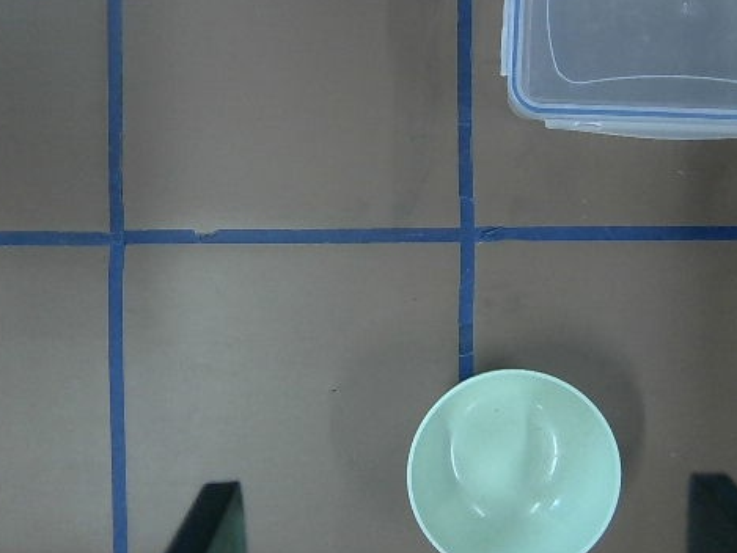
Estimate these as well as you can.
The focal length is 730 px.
Q: From the tips of the fingers, how far is it to the green bowl seen at (x=514, y=459)? Roughly is fine. Reply in plain English.
A: Measured from the fingertips, the green bowl seen at (x=514, y=459) is 36 centimetres away.
